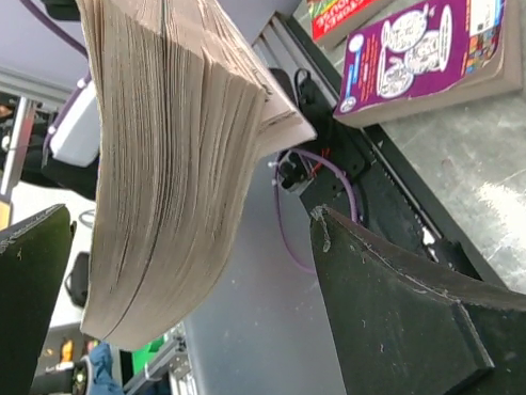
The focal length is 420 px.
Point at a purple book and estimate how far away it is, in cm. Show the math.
Location: (432, 47)
Endpoints: (341, 95), (504, 21)
Span in the image = sqrt((504 - 341)^2 + (95 - 21)^2) = 179 px
Real span: about 19.4 cm
Depth = focal length * real span / span in the image = 420 * 19.4 / 179 = 45.5 cm
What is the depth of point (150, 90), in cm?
9.6
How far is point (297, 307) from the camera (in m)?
0.569
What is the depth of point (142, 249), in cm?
11.9
